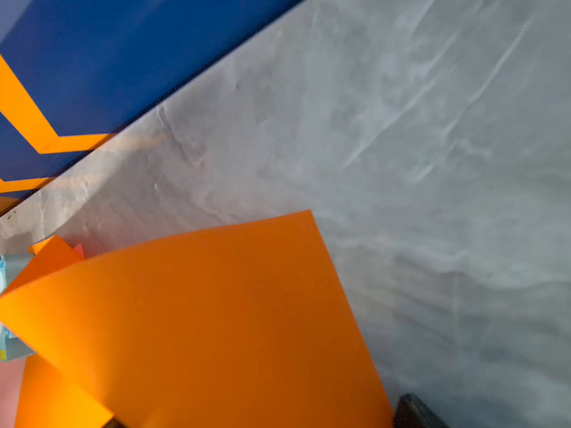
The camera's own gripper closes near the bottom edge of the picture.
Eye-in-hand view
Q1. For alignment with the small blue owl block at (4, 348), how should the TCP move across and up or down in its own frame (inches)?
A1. left: 7.9 inches and down: 2.6 inches

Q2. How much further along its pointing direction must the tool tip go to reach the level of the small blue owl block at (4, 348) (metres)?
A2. 0.092 metres

